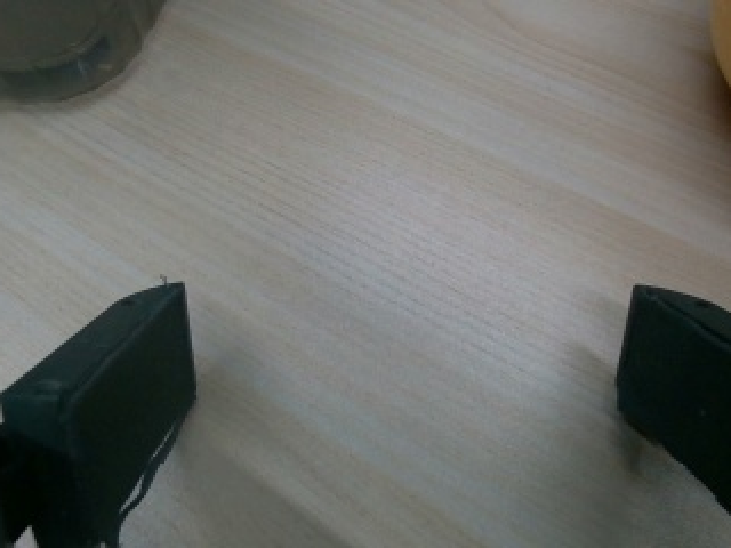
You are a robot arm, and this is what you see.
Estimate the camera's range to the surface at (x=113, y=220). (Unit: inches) 4.9 in
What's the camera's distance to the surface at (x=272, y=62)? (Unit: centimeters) 14.8 cm
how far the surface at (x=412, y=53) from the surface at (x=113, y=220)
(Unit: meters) 0.097 m
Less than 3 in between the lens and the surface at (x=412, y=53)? no
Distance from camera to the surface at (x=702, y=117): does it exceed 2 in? yes
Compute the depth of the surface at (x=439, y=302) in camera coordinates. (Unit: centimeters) 11.3 cm
